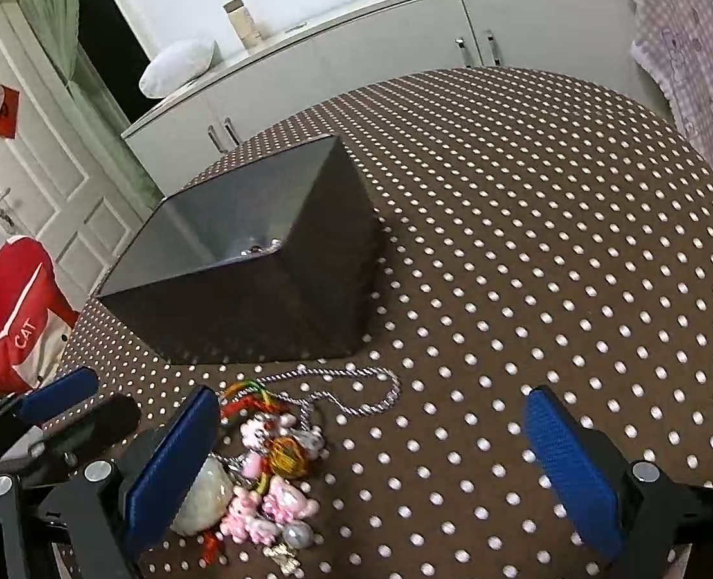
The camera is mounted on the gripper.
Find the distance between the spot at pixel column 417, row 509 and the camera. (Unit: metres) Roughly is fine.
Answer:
Looks like 0.12 metres.
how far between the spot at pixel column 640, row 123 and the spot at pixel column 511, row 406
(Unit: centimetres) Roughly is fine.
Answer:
The distance is about 21 centimetres.
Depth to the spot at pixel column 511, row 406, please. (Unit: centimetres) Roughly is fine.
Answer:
Approximately 13 centimetres.
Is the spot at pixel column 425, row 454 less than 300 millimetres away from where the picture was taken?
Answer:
yes
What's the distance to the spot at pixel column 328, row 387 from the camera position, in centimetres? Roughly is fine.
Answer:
It's 17 centimetres away.
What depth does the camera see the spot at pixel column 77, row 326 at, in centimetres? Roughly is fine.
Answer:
That's 35 centimetres.
